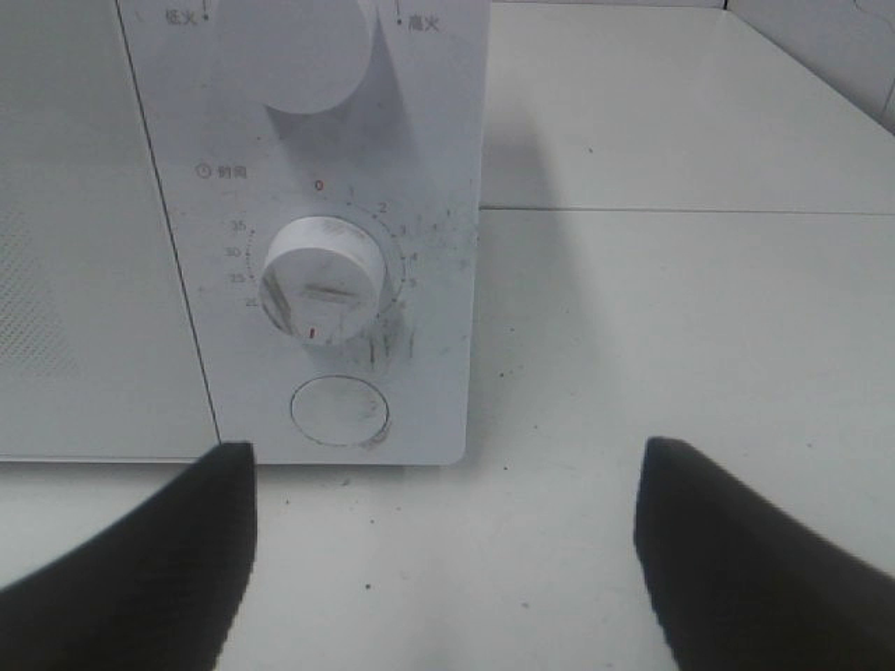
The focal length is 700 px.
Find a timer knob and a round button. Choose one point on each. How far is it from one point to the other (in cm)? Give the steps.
Timer knob: pixel (326, 278), depth ≈ 20.6 cm
Round button: pixel (337, 413), depth ≈ 25.8 cm
Offset across the image ≈ 4.8 cm
Depth offset = 25.8 - 20.6 = 5.2 cm
Total distance = √(offset across the image² + depth offset²) = √(4.8² + 5.2²) = 7.1 cm
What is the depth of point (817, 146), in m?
0.60
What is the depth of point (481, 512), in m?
0.28
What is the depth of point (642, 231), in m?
0.47
